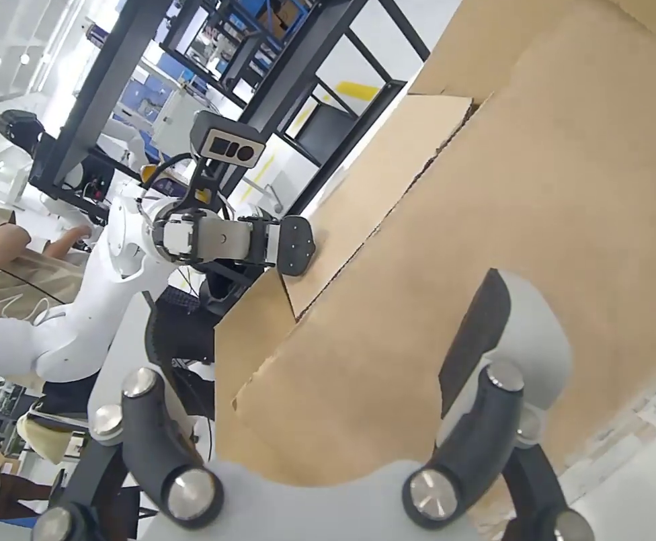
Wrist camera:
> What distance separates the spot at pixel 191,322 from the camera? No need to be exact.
100 cm
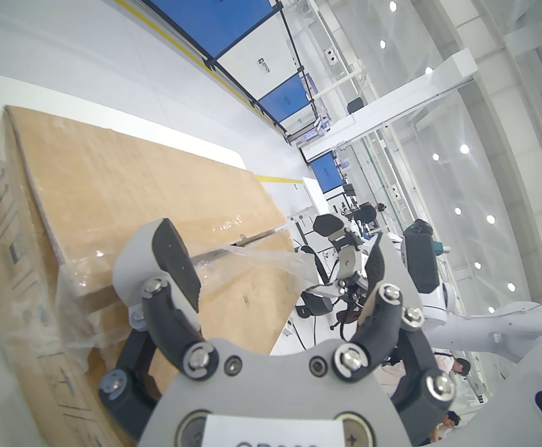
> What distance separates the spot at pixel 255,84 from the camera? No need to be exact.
336 cm
